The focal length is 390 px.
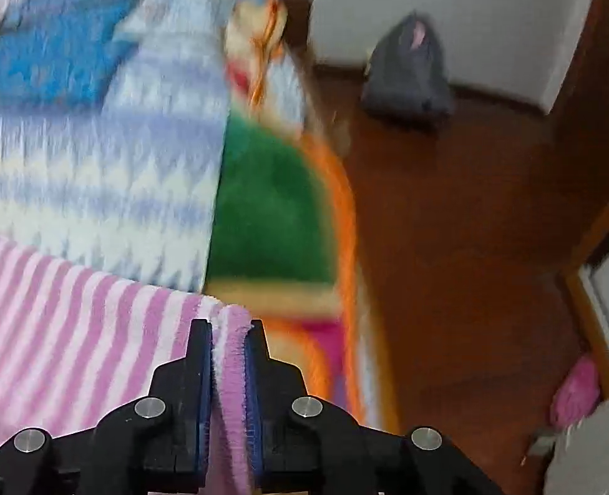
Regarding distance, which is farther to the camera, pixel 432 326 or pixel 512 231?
pixel 512 231

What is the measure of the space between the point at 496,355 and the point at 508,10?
1.507 m

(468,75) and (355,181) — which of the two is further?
(468,75)

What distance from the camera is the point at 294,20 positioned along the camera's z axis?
0.744 meters

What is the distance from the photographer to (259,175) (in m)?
0.284

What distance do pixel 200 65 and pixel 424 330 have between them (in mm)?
694

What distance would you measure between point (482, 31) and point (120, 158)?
1.796 m

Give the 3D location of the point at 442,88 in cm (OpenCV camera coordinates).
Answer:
(54.2, -57.5, 129.2)

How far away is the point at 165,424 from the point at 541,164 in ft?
5.830

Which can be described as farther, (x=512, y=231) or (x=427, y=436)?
(x=512, y=231)

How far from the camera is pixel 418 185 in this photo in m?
1.116

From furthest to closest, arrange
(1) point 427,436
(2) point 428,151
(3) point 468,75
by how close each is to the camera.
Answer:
(3) point 468,75, (2) point 428,151, (1) point 427,436

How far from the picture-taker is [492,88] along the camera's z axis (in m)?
1.692

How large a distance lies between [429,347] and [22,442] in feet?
2.665

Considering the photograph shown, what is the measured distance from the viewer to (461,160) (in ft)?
4.152

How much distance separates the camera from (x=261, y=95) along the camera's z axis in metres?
0.398

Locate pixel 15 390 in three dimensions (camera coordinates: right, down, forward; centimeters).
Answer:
(-12.0, 6.4, 12.3)

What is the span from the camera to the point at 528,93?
1.730 m

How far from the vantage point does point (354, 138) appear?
3.973ft

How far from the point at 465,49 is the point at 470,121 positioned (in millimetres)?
370

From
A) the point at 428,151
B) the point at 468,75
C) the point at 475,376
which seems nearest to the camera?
the point at 475,376

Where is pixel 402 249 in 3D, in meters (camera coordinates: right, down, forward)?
(0.246, 0.005, 0.941)

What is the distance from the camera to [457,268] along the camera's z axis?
0.936 m
